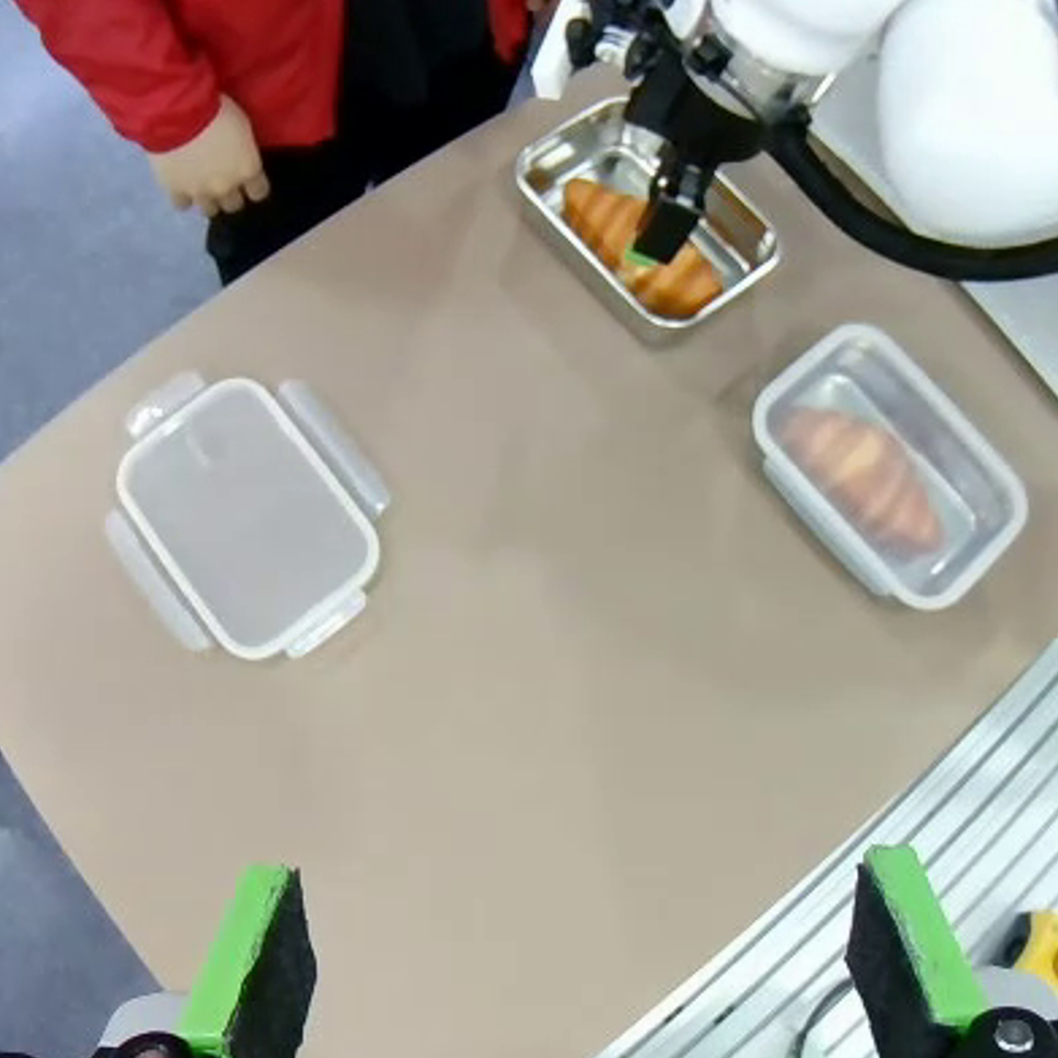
### Suppose the image were accidentally flipped horizontally. Would the bread at column 861, row 466 then show up to the left or right of the lid at column 231, row 493?
Left.

### If the bread at column 861, row 466 tows the lid at column 231, row 493 behind it, which way is the pair heading in the image, right or left?
Right.

